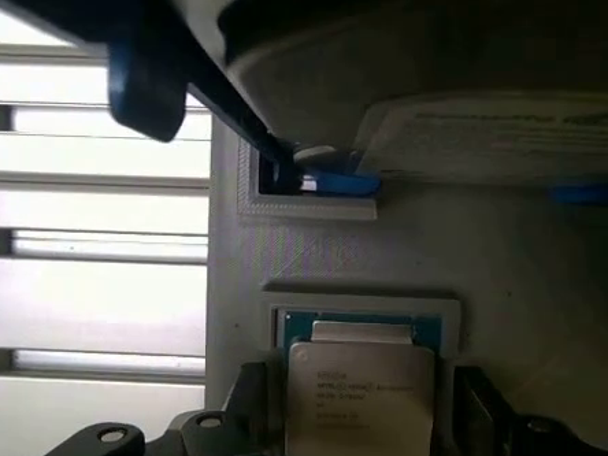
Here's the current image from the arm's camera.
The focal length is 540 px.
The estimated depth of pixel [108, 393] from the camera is 180 mm.
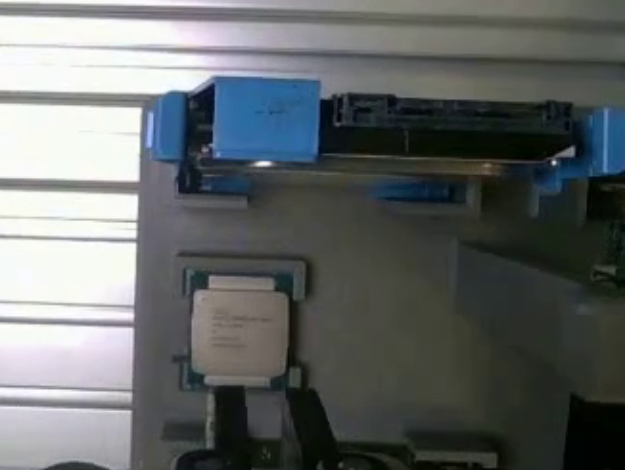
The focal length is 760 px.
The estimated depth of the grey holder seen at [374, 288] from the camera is 350 mm.
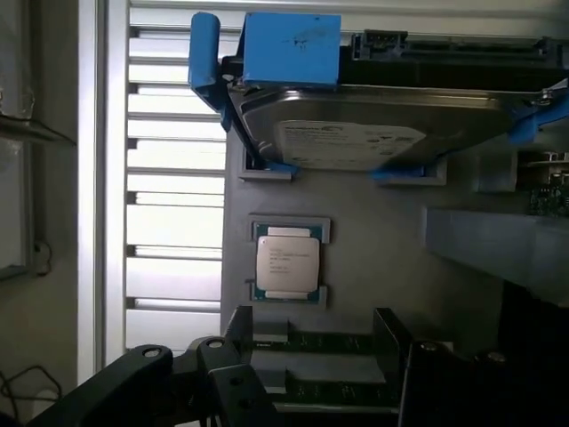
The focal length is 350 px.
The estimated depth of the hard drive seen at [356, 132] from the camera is 140 mm.
